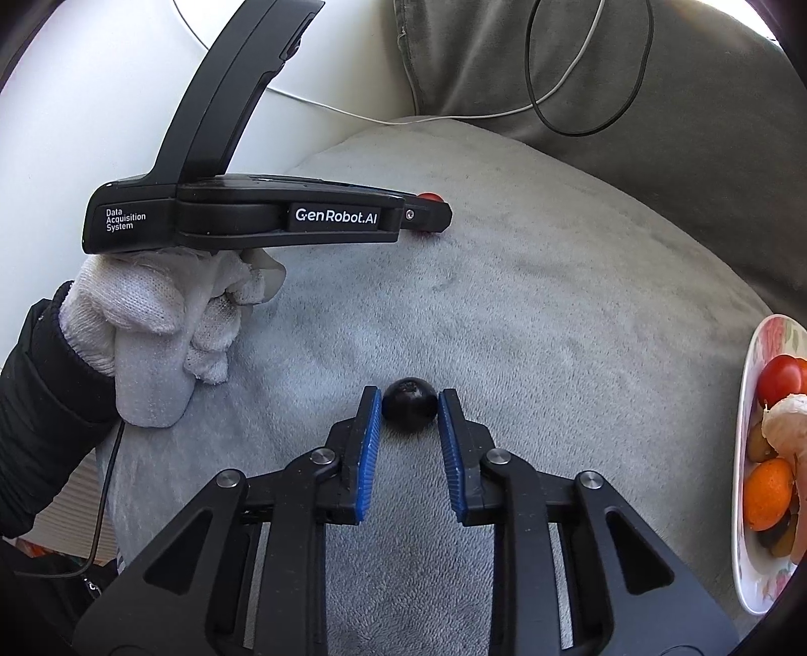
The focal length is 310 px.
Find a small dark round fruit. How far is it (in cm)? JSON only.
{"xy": [410, 399], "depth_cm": 12.1}
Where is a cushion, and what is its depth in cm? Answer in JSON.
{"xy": [584, 329], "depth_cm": 13.8}
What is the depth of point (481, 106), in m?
0.265
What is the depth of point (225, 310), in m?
0.129
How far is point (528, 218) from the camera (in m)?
0.186
